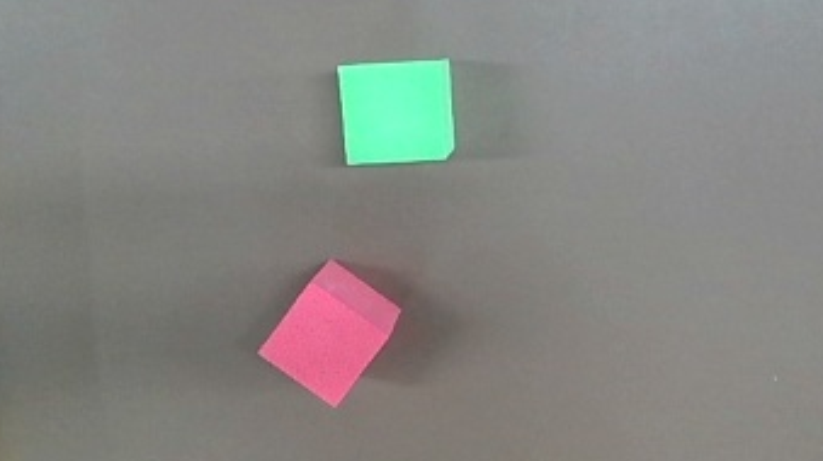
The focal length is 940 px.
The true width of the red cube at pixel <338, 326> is 0.059 meters.
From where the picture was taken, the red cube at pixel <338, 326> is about 0.584 meters away.
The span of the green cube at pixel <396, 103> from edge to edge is 0.066 meters.
